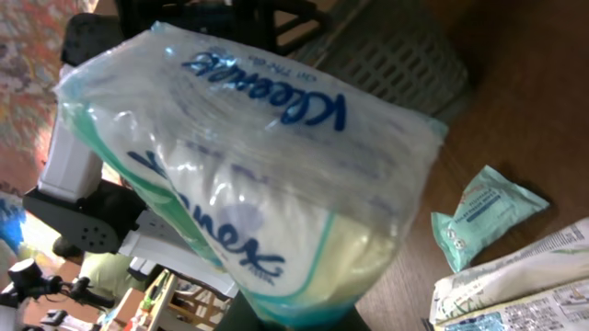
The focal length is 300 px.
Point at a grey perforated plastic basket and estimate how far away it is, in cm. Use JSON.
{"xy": [385, 51], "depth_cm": 49.7}
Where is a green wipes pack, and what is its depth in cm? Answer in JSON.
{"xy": [498, 203], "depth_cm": 36.8}
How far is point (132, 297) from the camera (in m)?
1.907
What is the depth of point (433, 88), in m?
0.543
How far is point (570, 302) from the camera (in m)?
0.251
